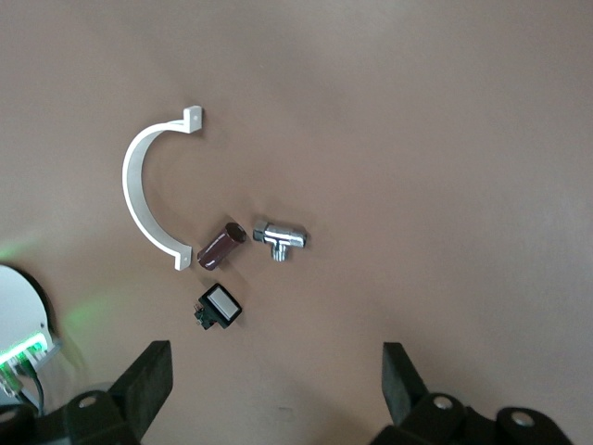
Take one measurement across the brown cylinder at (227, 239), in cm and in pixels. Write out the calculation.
Real size ≈ 6.8 cm
Edge pixels: (200, 263), (242, 227)
Size in the image = √((242 - 200)² + (263 - 227)²) = 55 px
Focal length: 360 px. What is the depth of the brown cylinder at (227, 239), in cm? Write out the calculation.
Distance = focal length · real size / size in the image = 360 · 6.8 / 55 = 44.5 cm
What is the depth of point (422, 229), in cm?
36.2
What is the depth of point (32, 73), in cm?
44.9
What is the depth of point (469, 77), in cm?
30.7
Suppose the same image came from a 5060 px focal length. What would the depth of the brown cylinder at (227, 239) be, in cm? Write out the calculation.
Distance = focal length · real size / size in the image = 5060 · 6.8 / 55 = 625.6 cm
